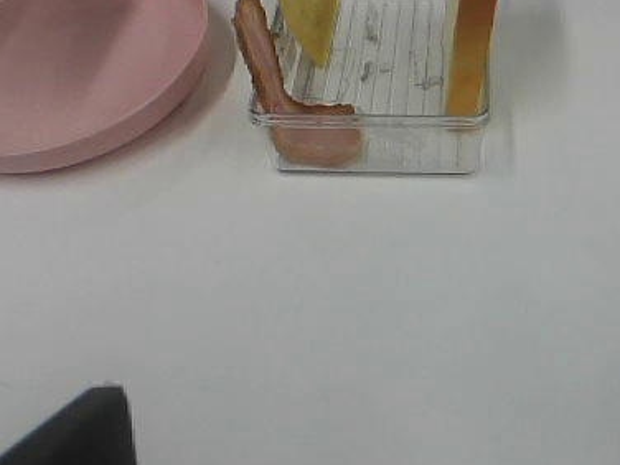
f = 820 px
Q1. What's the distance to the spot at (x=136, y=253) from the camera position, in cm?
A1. Roughly 46.4 cm from the viewpoint.

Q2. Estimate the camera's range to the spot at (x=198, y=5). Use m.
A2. Looks like 0.561 m.

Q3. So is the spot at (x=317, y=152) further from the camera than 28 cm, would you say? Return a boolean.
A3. True

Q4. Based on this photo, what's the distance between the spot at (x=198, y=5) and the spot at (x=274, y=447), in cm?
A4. 31.5 cm

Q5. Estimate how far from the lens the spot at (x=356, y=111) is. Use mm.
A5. Depth: 516 mm.

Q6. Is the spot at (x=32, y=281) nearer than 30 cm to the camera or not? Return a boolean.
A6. False

